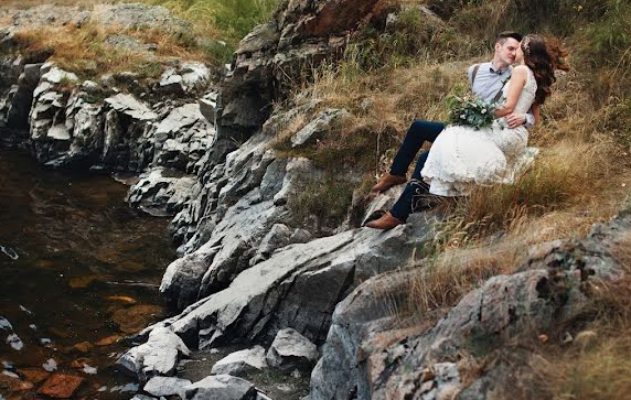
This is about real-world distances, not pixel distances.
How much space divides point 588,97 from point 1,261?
8.49 metres

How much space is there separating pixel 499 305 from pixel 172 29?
18.1 m

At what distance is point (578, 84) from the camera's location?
973 cm

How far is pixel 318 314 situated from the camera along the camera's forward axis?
25.7ft

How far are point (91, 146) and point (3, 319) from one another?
8448 millimetres

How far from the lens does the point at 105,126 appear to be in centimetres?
1728

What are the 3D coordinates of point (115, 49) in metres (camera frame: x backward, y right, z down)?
(-19.47, -5.09, -3.85)

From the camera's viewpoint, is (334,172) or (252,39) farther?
(252,39)

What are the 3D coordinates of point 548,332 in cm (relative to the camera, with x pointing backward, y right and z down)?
(-415, 133, 75)

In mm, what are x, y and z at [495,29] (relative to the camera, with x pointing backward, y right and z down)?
(-12122, 2951, -2794)

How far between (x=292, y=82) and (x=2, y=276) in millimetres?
5198

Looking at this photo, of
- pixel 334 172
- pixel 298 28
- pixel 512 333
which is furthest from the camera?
pixel 298 28

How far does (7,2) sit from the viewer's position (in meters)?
24.7

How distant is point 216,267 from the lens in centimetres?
949

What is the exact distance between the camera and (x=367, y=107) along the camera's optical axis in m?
10.4

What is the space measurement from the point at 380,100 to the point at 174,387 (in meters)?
5.01

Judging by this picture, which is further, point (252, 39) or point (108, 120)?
point (108, 120)

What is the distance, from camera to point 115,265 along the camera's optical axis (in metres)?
11.2

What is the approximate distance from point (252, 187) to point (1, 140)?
10.5m

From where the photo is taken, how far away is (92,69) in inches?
733

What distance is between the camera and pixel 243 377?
7.50 metres

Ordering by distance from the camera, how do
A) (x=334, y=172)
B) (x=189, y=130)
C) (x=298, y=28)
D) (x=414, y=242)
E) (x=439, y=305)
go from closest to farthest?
(x=439, y=305) → (x=414, y=242) → (x=334, y=172) → (x=298, y=28) → (x=189, y=130)

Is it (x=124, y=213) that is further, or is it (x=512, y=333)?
(x=124, y=213)
